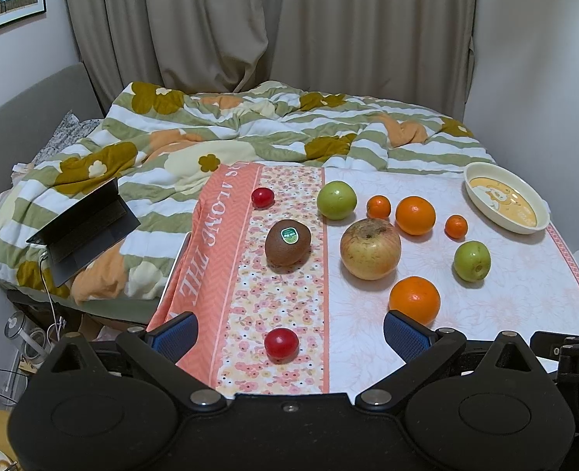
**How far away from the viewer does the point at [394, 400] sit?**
Approximately 5.8 centimetres

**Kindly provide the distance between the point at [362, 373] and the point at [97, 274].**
Approximately 65.8 centimetres

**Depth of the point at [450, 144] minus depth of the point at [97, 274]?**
Approximately 37.2 centimetres

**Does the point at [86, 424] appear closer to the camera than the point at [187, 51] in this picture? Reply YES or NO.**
YES

